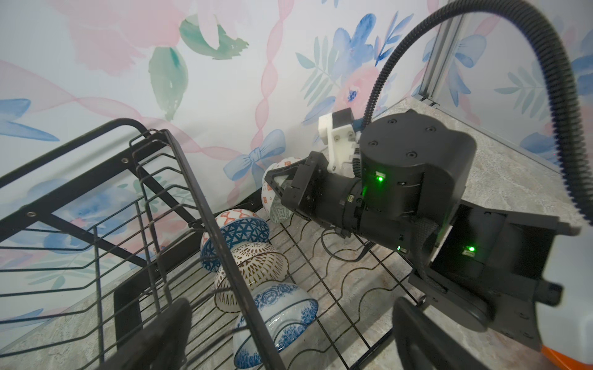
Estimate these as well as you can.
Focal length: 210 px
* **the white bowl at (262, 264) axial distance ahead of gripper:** 14.7 centimeters
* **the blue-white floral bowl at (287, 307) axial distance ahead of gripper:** 9.3 centimeters
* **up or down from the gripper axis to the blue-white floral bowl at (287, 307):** down
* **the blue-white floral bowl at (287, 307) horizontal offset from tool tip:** left by 0.3 centimeters
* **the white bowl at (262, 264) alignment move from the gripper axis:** left by 3.7 centimeters, then down by 12.0 centimeters
